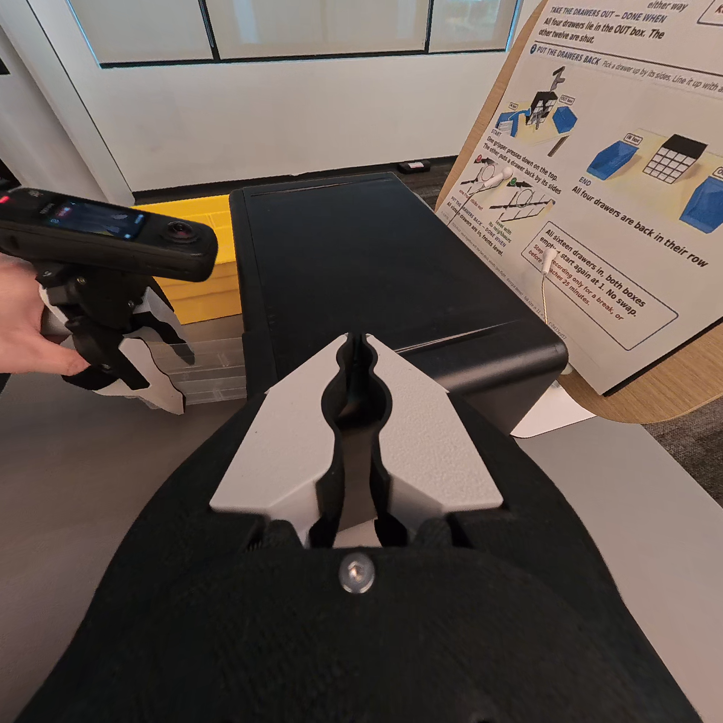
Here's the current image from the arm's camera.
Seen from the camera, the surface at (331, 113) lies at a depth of 241.3 cm.
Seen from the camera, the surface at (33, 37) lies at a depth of 167.1 cm.
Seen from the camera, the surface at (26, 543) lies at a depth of 28.6 cm.
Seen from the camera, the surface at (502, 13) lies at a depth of 232.6 cm.
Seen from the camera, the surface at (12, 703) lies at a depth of 22.2 cm.
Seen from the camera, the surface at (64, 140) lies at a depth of 194.0 cm.
